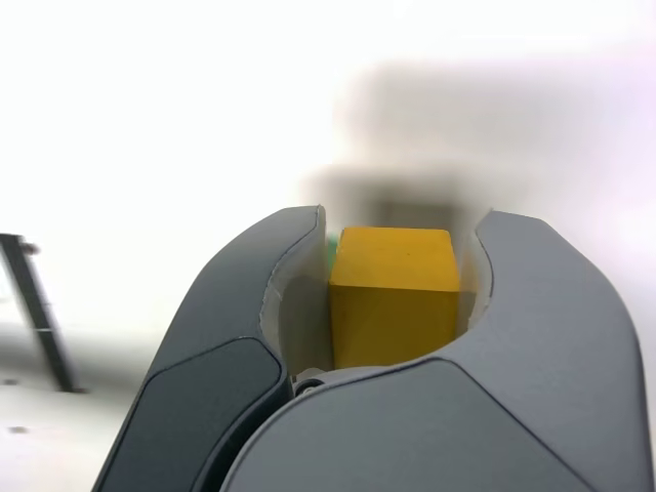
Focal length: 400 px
Can you estimate how far the point at (x=385, y=210) is from the point at (x=391, y=139), in centimeters? No need to be exact. Answer: About 4 cm.
In this picture, how far from the camera is the point at (x=237, y=75), in centimeters? No need to be exact. Answer: About 20 cm.
Tell me the distance between the camera and the point at (x=22, y=116). [centimeters] No need to be exact. Answer: About 22 cm.
Which is closest to the camera between the point at (x=519, y=311) and the point at (x=551, y=195)? Answer: The point at (x=519, y=311).
What's the depth to the point at (x=49, y=465), in centimeters? No need to be exact. Answer: About 39 cm.
Tell me the distance between the camera and the point at (x=385, y=210). [centimeters] No need to be exact. Answer: About 22 cm.
Please report the distance between the lens and the point at (x=391, y=139). [centimeters] No need to be exact. Answer: About 20 cm.
